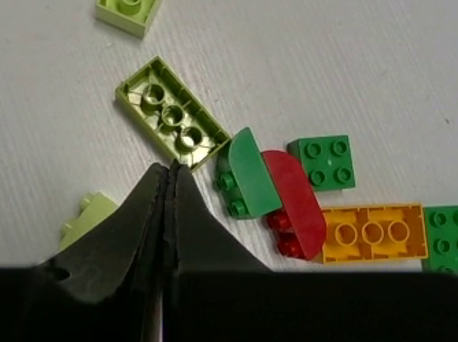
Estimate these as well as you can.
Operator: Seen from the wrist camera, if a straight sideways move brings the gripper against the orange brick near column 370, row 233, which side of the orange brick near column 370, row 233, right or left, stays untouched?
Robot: right
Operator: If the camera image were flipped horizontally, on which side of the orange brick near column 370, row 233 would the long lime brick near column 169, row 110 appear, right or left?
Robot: right
